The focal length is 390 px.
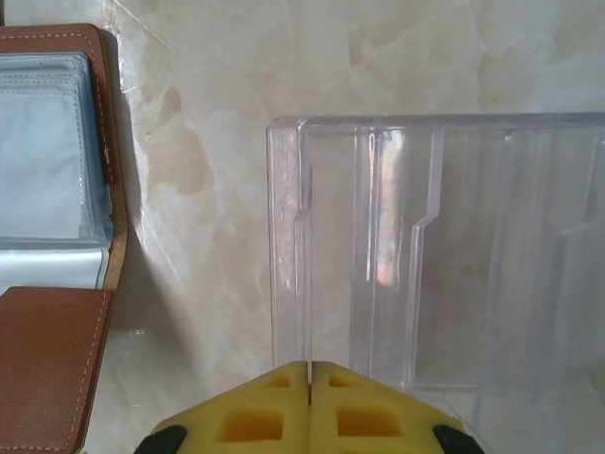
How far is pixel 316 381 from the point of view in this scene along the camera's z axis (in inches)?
3.10

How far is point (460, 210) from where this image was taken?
0.143 m

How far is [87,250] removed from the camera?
154 mm

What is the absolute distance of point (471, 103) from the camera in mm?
135

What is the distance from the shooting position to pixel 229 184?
5.99 inches

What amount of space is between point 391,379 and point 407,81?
0.116 meters

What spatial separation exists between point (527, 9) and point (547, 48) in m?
0.014

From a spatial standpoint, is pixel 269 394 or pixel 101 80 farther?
pixel 101 80

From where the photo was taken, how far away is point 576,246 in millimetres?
141

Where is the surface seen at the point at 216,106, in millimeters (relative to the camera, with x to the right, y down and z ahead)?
(-32, -45, 147)

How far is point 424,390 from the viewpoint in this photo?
0.525ft

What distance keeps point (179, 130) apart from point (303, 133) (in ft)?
0.155

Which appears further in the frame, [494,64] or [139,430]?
[139,430]

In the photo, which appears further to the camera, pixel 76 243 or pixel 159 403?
pixel 159 403

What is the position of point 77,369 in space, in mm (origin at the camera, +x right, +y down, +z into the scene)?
(-80, 50, 138)

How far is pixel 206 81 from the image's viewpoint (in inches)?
5.72

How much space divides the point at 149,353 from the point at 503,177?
16.1 cm
